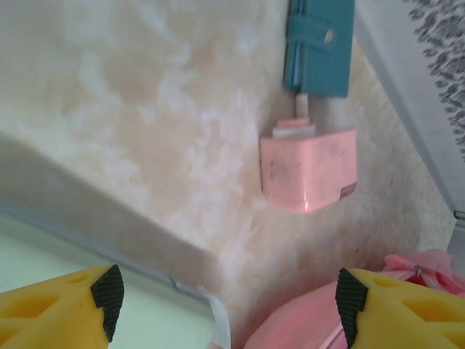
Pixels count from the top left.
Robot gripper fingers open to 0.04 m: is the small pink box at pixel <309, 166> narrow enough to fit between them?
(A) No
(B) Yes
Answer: (A)
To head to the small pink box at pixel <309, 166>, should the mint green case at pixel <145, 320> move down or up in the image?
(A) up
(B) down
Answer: (A)
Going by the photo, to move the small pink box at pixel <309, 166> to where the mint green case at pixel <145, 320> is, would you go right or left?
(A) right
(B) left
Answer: (B)
